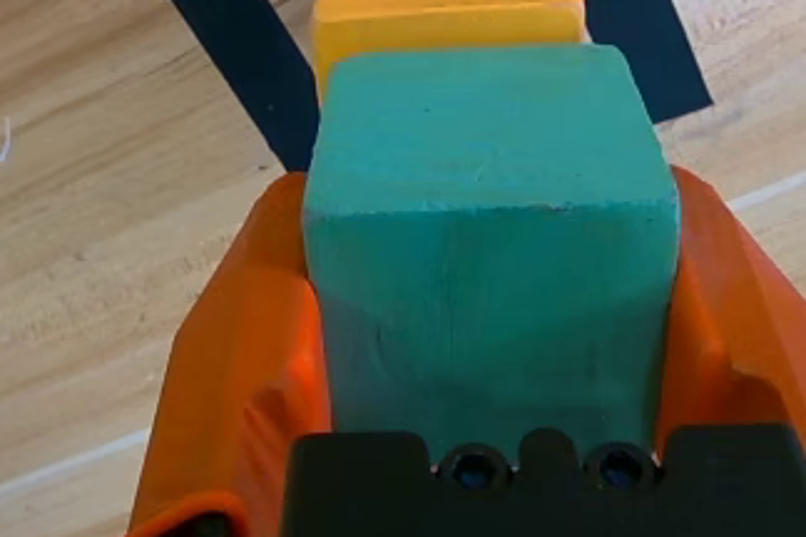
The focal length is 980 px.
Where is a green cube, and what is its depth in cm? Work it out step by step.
Position in the image: (483, 217)
Edge pixels: (310, 261), (680, 244)
Span in the image = sqrt((680 - 310)^2 + (261 - 244)^2) = 370 px
Physical span: about 4.1 cm
Depth = focal length * physical span / span in the image = 980 * 4.1 / 370 = 10.9 cm
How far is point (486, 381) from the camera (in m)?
0.118
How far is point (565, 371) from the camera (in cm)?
11.8
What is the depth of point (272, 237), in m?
0.122
